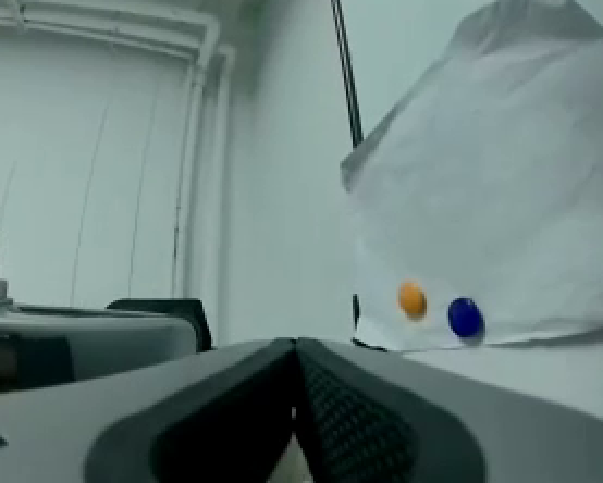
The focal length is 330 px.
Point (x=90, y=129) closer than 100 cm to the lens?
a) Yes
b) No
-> b
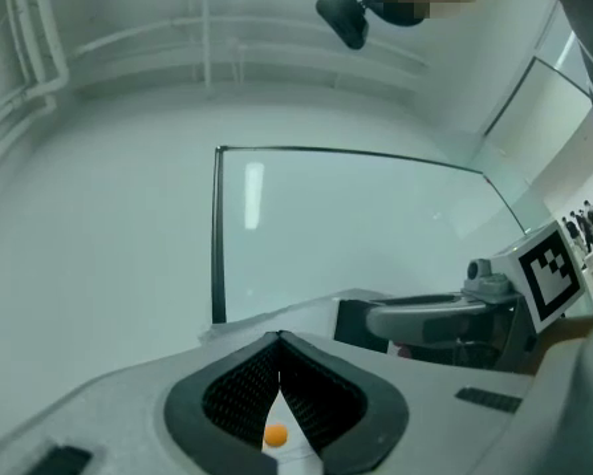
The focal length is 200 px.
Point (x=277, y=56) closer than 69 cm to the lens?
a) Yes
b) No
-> b
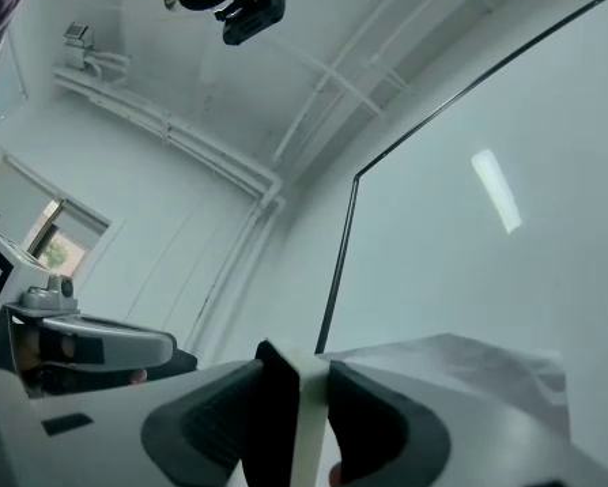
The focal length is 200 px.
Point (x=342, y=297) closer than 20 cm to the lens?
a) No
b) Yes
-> a
